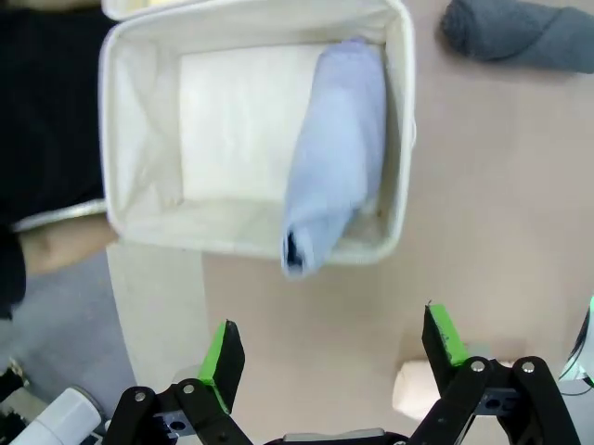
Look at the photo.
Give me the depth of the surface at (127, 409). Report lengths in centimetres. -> 8.1 centimetres
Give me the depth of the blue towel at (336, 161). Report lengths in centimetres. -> 24.9 centimetres
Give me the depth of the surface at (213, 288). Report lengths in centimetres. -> 47.1 centimetres
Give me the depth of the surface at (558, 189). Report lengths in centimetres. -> 33.5 centimetres
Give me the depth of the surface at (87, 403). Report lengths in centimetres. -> 203.6 centimetres
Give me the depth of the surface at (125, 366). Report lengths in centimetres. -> 185.1 centimetres
